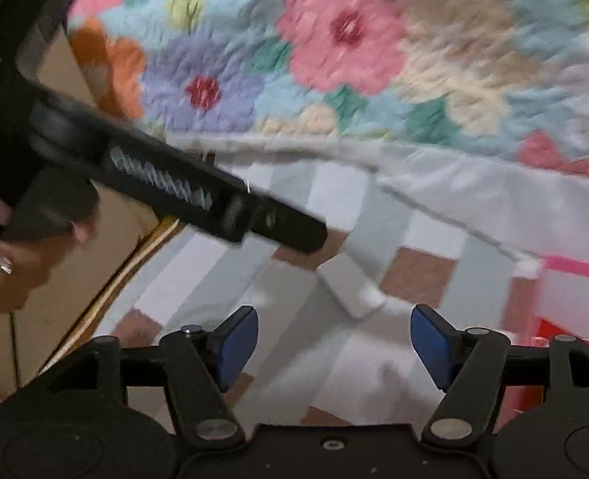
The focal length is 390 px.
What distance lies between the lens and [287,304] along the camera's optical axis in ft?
1.384

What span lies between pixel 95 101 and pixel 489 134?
491mm

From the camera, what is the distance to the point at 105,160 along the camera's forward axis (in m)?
0.112

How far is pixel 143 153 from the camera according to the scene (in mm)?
117

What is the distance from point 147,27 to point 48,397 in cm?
47.7

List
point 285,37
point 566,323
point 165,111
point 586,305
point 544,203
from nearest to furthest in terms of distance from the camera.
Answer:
point 586,305 → point 566,323 → point 544,203 → point 285,37 → point 165,111

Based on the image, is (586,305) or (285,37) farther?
(285,37)

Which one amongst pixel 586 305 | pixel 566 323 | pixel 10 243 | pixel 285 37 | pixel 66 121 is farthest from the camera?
pixel 285 37

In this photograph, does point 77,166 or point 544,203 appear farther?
point 544,203

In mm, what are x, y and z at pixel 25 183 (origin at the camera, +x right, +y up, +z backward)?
(-101, 19, -123)

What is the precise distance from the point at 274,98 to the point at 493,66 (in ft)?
0.841

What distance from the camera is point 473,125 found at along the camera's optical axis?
34.8cm

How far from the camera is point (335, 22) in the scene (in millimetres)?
395

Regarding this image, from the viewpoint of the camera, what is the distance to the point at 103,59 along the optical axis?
1.455ft

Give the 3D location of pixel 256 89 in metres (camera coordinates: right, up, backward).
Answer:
(-0.048, 0.182, -0.460)

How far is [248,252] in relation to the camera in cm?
48.8

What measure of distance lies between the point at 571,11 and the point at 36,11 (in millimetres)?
312

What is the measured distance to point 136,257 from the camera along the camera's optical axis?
21.08 inches

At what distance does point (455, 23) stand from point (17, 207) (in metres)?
0.347

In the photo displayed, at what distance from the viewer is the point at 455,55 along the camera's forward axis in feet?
1.068

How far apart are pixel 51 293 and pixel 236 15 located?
0.405 metres

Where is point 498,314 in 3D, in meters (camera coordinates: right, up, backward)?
(0.198, -0.075, -0.348)

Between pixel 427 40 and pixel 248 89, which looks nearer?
pixel 427 40
